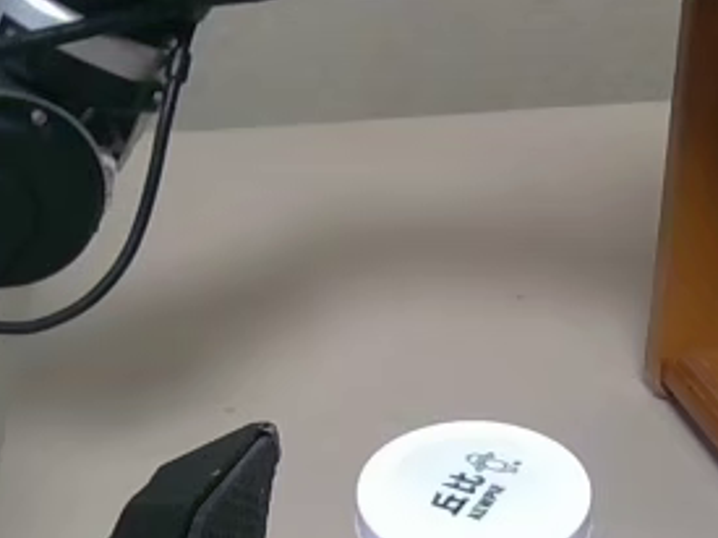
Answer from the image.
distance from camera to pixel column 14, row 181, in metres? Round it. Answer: Looks like 0.34 meters.
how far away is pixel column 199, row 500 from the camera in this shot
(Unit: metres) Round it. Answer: 0.09 meters, roughly.
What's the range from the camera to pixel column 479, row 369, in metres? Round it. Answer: Around 0.46 meters.
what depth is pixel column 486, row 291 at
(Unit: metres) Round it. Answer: That's 0.53 meters.
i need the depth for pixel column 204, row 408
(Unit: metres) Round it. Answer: The depth is 0.45 meters.
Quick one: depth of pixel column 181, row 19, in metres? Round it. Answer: I'd estimate 0.36 meters.
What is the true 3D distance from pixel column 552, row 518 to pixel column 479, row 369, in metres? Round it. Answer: About 0.23 meters apart.
